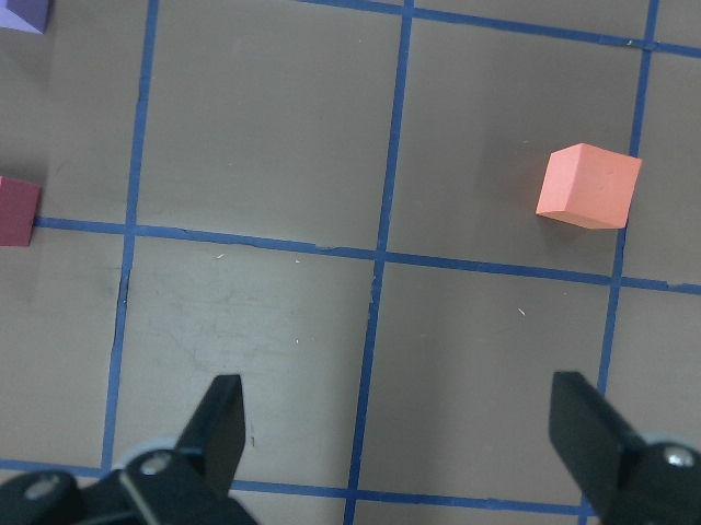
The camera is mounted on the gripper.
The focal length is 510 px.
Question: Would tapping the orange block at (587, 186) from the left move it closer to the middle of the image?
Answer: no

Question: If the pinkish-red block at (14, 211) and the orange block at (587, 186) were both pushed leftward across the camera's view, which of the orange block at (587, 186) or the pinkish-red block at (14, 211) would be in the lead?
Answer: the pinkish-red block

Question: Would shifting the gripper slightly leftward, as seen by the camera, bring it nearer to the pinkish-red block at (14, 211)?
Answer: yes

